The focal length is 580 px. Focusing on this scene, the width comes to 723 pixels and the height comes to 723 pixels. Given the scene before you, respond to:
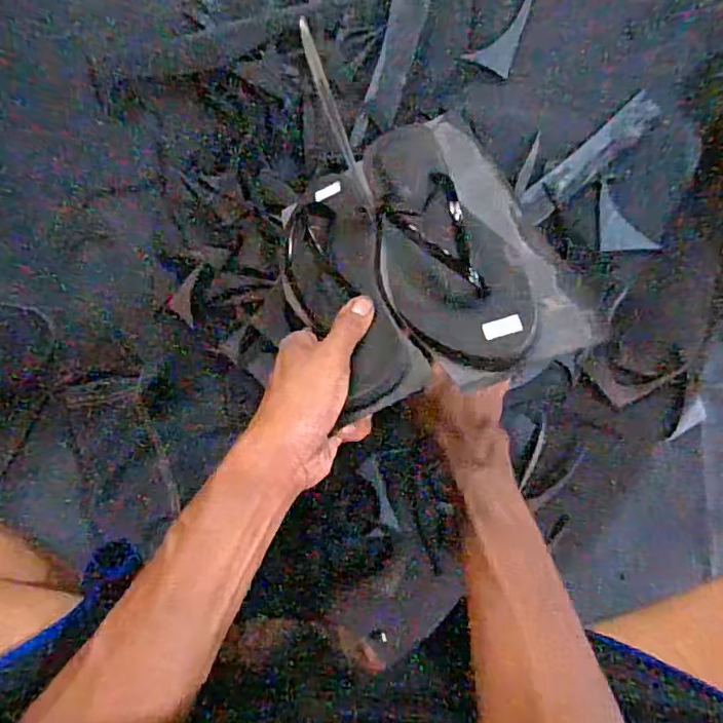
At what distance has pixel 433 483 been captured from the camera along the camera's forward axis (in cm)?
41.6

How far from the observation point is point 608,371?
0.57 m

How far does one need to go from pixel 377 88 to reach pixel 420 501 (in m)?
0.36

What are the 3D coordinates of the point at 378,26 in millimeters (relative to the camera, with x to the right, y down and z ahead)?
(15, -301, 518)

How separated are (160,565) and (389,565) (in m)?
0.16

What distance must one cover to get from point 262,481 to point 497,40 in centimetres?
44.2

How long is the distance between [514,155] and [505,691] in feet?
1.44

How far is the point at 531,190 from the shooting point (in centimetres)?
54.5

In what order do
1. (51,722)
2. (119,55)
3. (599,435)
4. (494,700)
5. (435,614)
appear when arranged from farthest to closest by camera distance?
(599,435)
(119,55)
(435,614)
(494,700)
(51,722)

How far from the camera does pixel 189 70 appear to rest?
51.2 cm

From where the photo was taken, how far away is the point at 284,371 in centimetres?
37.4

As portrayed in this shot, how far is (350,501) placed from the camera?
0.41 meters

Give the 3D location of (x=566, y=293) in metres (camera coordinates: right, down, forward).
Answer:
(0.200, -0.067, 0.564)

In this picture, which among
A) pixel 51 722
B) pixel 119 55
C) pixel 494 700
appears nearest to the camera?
pixel 51 722

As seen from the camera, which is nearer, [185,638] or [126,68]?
[185,638]

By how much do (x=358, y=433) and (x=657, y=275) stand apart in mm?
341

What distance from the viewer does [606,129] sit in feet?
1.78

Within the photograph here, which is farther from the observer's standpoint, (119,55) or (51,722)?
(119,55)

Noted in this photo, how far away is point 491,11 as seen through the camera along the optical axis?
0.52 metres

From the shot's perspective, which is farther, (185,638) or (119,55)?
(119,55)

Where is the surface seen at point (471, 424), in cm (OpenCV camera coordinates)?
(8.3, 4.7, 43.2)

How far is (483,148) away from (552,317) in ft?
0.57

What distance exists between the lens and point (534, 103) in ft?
1.76
